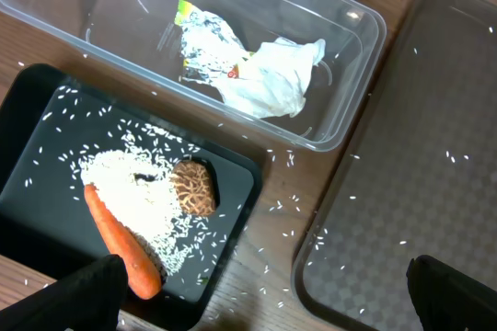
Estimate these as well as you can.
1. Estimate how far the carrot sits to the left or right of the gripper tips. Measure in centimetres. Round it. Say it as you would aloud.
Left sixteen centimetres.
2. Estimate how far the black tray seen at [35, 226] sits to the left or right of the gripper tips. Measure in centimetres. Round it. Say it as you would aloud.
Left twenty-six centimetres.
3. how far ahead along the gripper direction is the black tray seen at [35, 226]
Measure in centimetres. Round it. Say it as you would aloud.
Nineteen centimetres.
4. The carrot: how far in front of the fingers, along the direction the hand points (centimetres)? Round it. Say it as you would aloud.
Seventeen centimetres.
